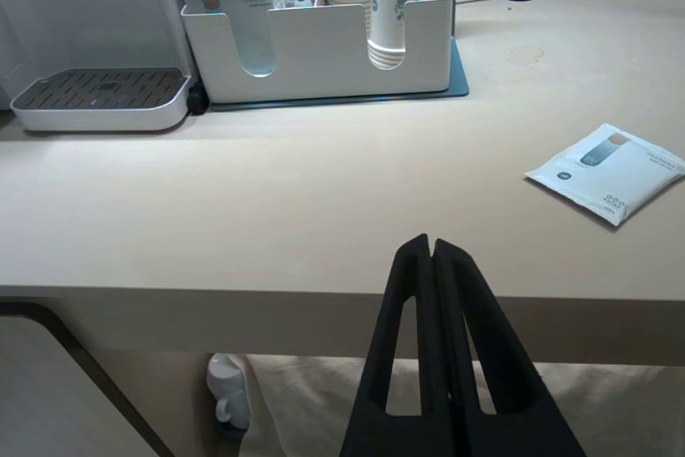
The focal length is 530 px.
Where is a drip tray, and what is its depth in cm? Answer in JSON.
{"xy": [88, 98], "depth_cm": 58.8}
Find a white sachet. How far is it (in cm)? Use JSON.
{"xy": [614, 169], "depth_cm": 49.2}
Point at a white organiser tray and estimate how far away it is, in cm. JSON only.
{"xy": [318, 37], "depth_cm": 55.6}
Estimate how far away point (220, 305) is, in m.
0.434
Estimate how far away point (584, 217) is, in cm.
45.7
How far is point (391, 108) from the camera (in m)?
0.595
